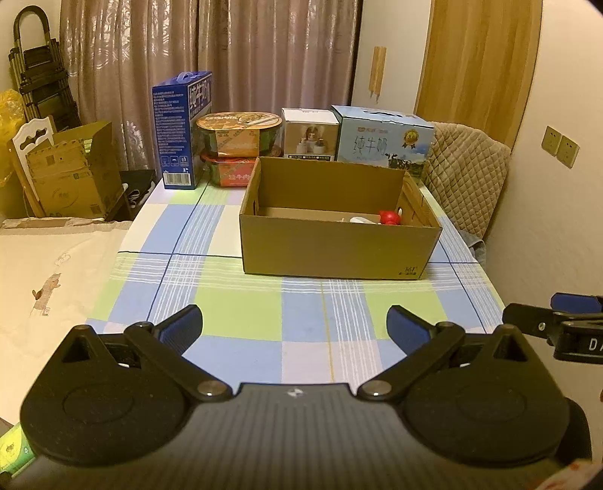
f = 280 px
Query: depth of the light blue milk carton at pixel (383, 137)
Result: Maybe 66.0 cm.
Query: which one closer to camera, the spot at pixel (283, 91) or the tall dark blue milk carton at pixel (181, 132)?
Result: Going with the tall dark blue milk carton at pixel (181, 132).
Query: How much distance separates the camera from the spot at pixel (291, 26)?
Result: That's 119.2 cm.
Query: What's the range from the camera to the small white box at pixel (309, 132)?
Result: Around 64.0 cm.
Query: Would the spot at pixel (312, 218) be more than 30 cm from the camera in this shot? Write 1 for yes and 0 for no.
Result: 1
